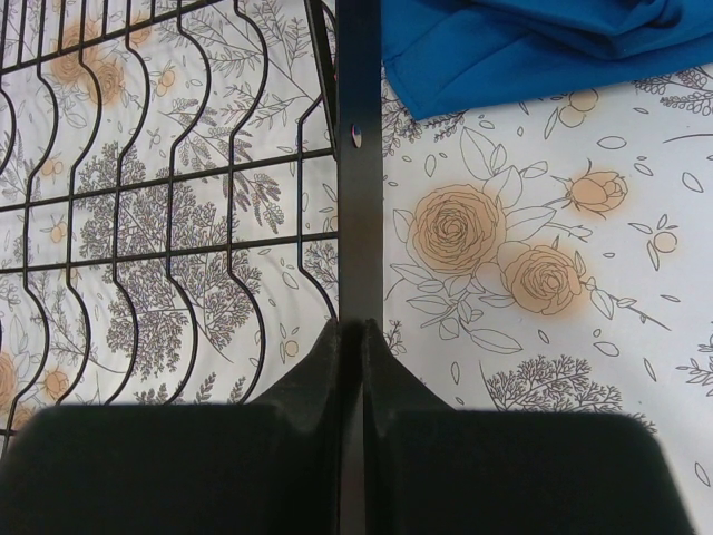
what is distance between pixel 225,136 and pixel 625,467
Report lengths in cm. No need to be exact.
around 24 cm

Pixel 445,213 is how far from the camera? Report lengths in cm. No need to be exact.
around 19 cm

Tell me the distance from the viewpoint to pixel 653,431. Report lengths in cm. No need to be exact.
around 15 cm

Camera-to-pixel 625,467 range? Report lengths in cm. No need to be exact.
around 3 cm

